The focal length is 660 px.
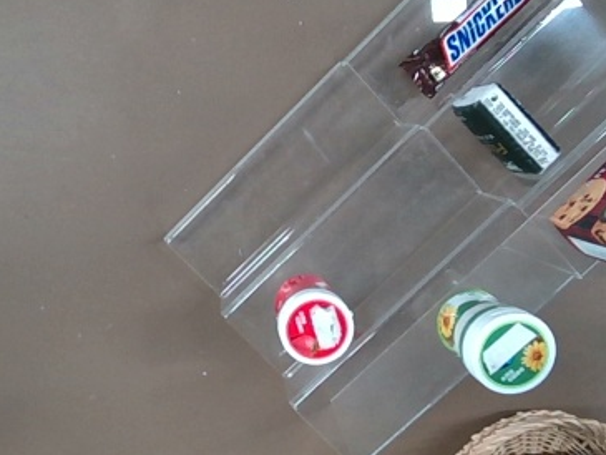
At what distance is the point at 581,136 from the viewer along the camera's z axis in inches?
23.83

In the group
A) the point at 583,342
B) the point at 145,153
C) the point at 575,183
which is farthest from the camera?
the point at 583,342

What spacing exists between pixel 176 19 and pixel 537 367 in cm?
41.4

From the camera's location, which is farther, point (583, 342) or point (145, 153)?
point (583, 342)

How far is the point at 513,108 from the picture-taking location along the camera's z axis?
0.485 m

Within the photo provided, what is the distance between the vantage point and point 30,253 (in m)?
0.606

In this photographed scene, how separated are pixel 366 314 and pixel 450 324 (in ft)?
0.596

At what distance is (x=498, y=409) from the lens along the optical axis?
0.655 m

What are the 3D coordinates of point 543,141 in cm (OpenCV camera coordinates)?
(17.1, -6.0, 49.4)

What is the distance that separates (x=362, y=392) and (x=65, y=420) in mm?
293

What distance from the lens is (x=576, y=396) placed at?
653mm

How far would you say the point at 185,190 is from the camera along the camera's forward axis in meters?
0.608

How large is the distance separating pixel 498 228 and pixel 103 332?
14.97 inches

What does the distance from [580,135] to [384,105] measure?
0.560 ft

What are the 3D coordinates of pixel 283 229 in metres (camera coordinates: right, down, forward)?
(-0.019, 0.003, 0.616)

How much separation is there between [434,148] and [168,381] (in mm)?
333

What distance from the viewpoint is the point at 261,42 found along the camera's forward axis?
0.598 m

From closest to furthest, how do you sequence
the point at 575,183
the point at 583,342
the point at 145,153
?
the point at 575,183 → the point at 145,153 → the point at 583,342

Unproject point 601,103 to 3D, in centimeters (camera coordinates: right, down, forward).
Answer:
(25.9, -10.7, 61.0)

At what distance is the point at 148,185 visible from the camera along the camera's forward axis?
605mm

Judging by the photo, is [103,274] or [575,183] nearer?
[575,183]

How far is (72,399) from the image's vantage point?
62.4 cm

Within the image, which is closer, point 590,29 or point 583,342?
point 590,29
